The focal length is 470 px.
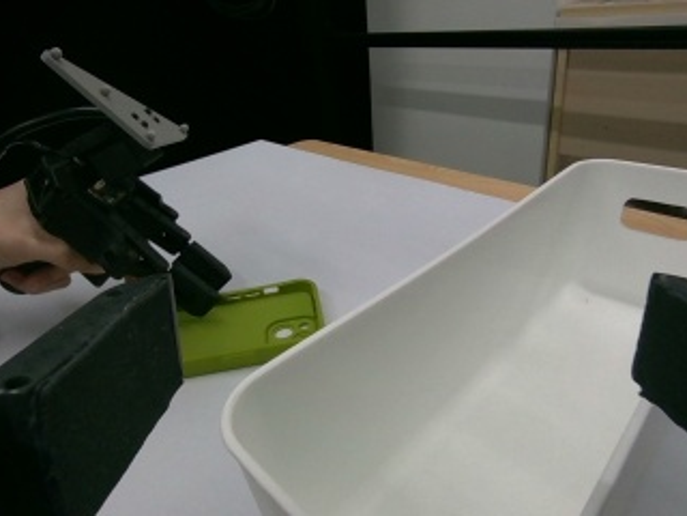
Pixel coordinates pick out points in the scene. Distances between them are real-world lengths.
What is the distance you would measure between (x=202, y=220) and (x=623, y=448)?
0.464 m

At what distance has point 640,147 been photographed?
1300mm

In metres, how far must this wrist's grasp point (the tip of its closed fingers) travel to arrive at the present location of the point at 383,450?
0.127

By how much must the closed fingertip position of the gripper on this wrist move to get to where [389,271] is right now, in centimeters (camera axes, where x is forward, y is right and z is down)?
(26.3, 2.4, 0.5)

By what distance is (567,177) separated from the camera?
0.274 m

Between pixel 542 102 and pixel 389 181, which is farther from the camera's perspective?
pixel 542 102

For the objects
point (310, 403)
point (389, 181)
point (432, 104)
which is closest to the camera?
point (310, 403)

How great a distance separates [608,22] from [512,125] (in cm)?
40.0

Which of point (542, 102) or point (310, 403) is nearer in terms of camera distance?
point (310, 403)

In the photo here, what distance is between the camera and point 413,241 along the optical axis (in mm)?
417

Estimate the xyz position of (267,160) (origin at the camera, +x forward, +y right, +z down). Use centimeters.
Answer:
(68.7, -11.0, -14.3)

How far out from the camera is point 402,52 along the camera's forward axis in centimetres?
168.5

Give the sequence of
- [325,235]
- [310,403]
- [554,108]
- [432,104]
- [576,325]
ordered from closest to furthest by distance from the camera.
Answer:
[310,403] → [576,325] → [325,235] → [554,108] → [432,104]

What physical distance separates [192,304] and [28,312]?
154 mm

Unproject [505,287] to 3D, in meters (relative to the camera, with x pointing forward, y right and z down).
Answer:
(0.254, 0.090, 0.016)

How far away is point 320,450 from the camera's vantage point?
180 millimetres

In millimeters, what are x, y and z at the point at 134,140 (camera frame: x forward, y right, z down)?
(304, -134, -75)

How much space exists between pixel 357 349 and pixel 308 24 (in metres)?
1.444

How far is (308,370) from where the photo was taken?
163mm

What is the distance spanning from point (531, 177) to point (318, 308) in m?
1.416

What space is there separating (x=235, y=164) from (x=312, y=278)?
35.9 cm

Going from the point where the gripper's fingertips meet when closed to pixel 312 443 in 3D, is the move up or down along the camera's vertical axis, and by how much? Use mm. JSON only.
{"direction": "down", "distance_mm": 63}

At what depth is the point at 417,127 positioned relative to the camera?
1774 mm

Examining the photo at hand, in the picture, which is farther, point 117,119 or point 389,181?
point 389,181

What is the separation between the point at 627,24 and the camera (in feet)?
3.789

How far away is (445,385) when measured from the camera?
235mm

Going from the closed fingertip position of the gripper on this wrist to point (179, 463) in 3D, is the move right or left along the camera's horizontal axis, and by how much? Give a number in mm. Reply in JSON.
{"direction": "left", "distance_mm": 96}
